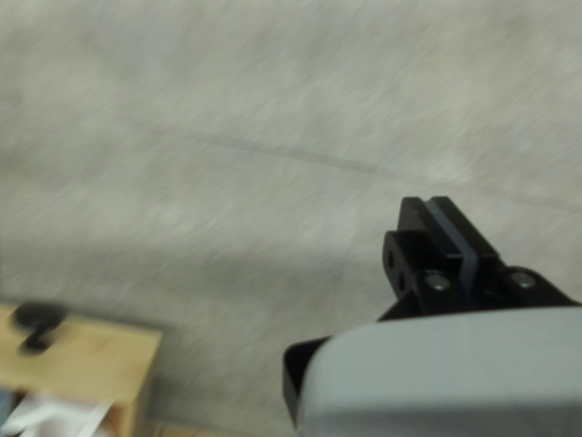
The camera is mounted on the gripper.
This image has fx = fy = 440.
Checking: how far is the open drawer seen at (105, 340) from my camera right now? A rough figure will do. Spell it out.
three hundred twelve millimetres
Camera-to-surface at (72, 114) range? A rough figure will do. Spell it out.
three hundred thirty-six millimetres
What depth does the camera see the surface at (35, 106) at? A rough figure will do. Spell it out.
three hundred thirty-two millimetres
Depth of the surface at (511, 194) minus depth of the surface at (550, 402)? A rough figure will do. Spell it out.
three hundred five millimetres
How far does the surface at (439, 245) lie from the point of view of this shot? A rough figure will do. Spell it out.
one hundred twenty-six millimetres
